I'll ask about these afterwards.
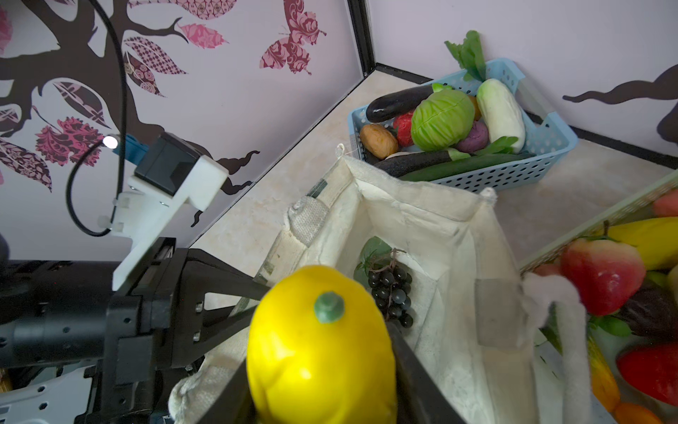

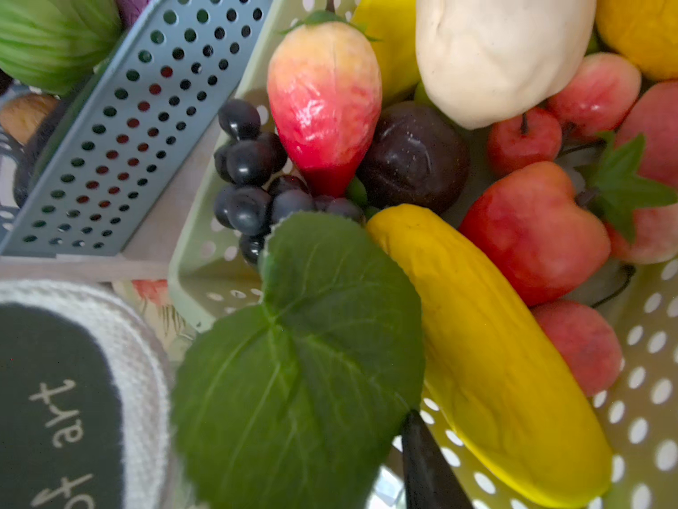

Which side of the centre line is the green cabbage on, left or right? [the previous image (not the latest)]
right
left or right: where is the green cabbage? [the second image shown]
left
